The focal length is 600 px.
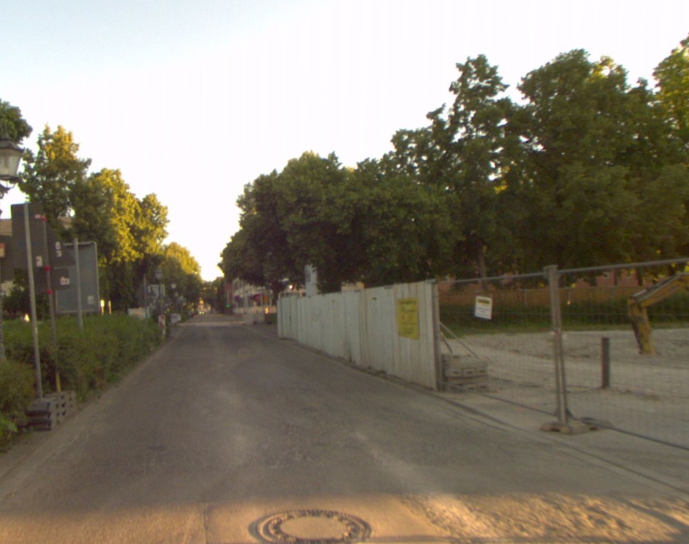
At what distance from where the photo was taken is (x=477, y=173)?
34376 mm

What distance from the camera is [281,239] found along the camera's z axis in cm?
3680

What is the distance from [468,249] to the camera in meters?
39.1

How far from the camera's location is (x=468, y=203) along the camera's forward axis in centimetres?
3579

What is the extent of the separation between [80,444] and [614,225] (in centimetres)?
3662

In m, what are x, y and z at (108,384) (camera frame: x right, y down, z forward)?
(-5.13, 2.42, 12.12)

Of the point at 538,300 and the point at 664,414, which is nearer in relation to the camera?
the point at 664,414

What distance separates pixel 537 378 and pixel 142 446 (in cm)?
905

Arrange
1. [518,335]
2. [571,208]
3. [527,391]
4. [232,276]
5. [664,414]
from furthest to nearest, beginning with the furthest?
[232,276]
[571,208]
[518,335]
[527,391]
[664,414]

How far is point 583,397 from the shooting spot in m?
10.5

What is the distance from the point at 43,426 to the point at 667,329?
29.8 metres

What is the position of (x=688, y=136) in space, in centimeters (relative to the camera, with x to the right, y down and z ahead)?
(2560, -1021, 5531)

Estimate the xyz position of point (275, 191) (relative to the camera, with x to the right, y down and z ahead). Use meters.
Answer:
(-3.91, -4.22, 31.98)

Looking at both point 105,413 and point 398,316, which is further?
point 398,316

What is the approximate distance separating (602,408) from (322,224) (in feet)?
74.2

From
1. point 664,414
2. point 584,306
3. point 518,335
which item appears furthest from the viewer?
point 584,306

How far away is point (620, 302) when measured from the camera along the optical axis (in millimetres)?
36375

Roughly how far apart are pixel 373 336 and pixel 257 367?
3.55 m

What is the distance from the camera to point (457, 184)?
114 feet

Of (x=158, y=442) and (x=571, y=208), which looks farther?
(x=571, y=208)

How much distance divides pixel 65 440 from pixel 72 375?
1.16 metres

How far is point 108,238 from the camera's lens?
43654 mm

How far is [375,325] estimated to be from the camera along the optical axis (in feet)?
48.4
